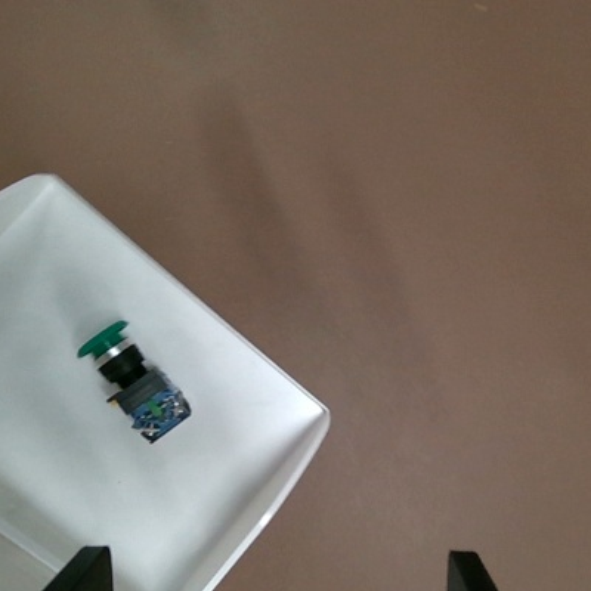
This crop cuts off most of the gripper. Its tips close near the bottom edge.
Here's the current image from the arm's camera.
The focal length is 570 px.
planar end effector move to the button at (130, 381): Left 113 mm, then up 19 mm
the button at (130, 381) forward separation from fingertips along the gripper's pointing direction: 215 mm
